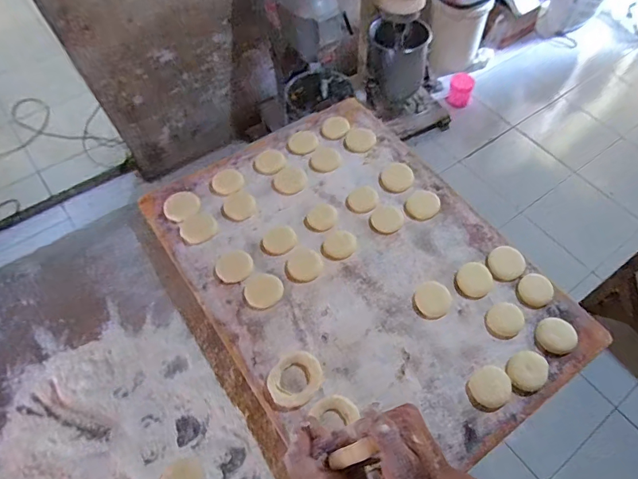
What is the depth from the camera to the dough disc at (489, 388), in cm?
50.6
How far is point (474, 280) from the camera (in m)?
0.570
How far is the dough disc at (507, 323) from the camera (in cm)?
55.0
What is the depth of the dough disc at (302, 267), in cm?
59.1
